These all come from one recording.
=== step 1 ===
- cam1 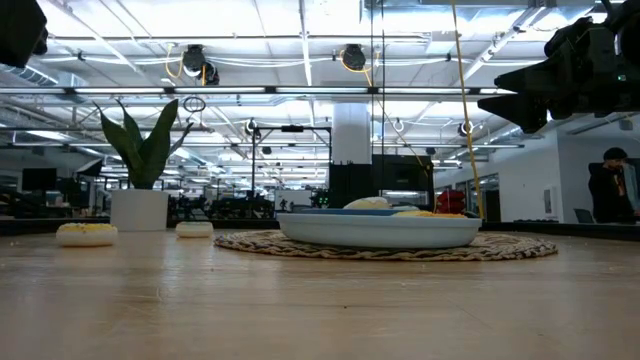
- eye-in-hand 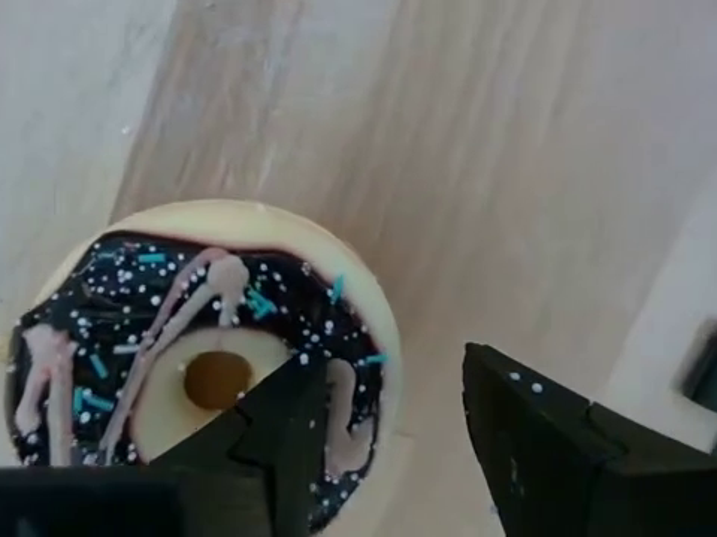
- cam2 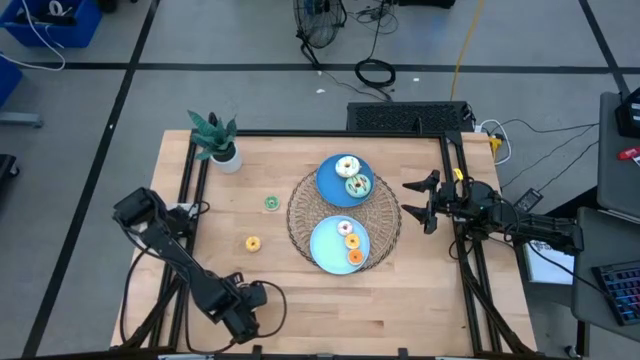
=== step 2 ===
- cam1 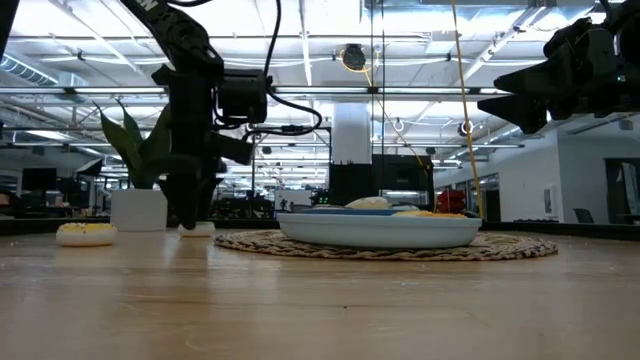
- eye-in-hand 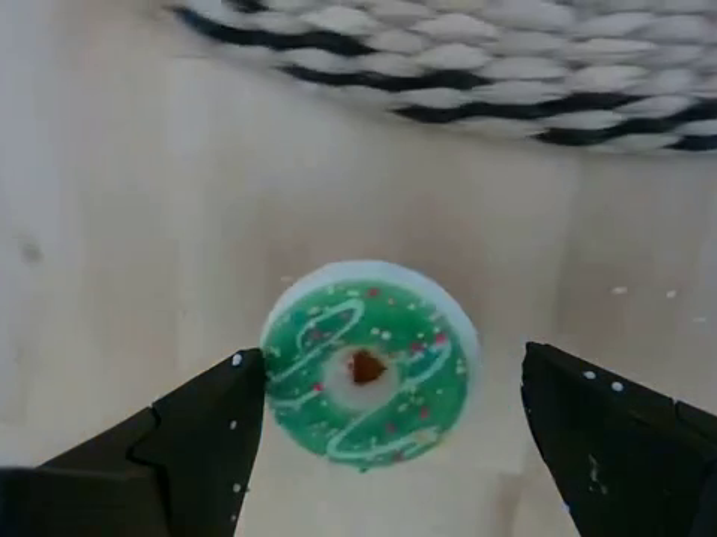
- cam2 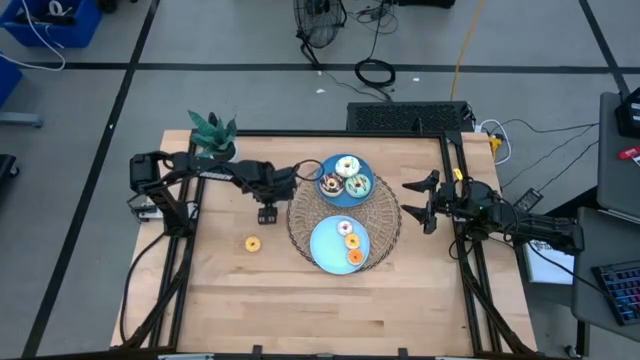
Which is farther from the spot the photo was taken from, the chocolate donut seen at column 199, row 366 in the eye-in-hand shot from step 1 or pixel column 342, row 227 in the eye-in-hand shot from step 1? pixel column 342, row 227 in the eye-in-hand shot from step 1
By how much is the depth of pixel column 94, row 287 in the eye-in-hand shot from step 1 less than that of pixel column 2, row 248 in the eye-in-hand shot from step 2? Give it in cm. 4.1
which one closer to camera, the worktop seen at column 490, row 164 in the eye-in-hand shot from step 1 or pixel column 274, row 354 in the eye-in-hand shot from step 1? pixel column 274, row 354 in the eye-in-hand shot from step 1
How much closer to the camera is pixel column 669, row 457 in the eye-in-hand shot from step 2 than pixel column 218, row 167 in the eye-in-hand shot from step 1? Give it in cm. 5.1
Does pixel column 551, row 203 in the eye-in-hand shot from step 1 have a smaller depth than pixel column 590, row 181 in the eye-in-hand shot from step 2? no
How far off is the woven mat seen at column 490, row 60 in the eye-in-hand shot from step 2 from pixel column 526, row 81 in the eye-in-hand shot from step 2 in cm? 0.8
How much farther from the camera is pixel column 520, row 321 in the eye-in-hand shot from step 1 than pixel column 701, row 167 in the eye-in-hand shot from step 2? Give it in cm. 3.2
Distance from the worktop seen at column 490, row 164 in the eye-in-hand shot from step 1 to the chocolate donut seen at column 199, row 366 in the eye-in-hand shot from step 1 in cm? 8.4
